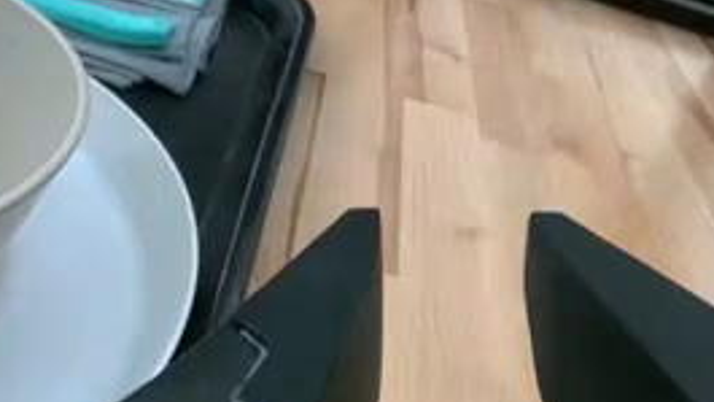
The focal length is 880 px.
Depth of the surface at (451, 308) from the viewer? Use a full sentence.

From the lens, the surface at (451, 308) is about 35cm away.

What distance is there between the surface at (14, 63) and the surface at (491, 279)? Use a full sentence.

The 3D distance between the surface at (14, 63) and the surface at (491, 279) comes to 21cm.

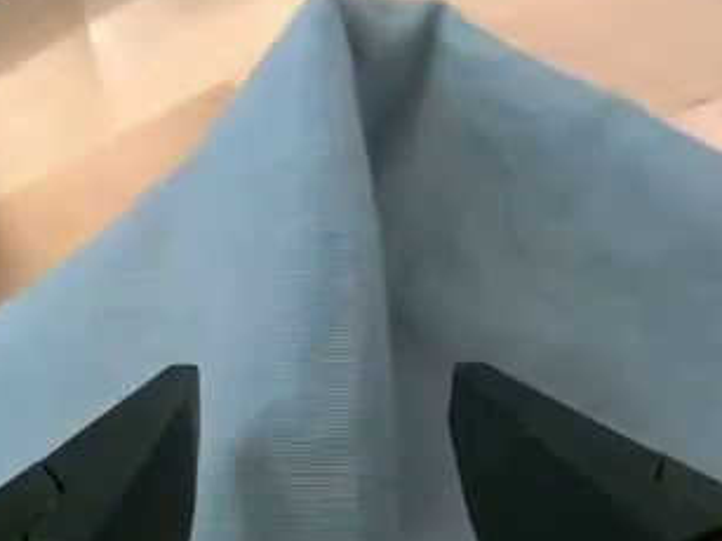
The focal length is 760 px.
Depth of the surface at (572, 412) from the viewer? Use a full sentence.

From the lens, the surface at (572, 412) is about 9cm away.

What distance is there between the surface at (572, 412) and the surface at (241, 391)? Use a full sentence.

The 3D distance between the surface at (572, 412) and the surface at (241, 391) comes to 5cm.

